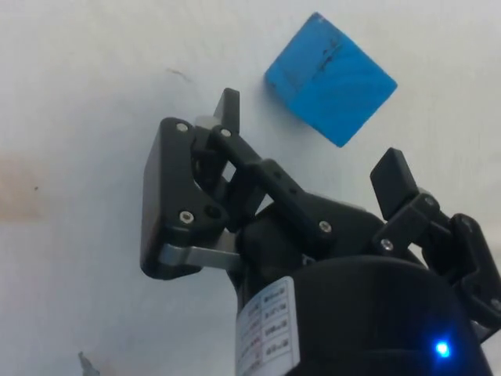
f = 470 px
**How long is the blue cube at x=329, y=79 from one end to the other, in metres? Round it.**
0.07 m.

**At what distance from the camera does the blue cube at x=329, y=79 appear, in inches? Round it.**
10 in, roughly.

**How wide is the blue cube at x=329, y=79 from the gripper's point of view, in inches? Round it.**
Approximately 2 in.

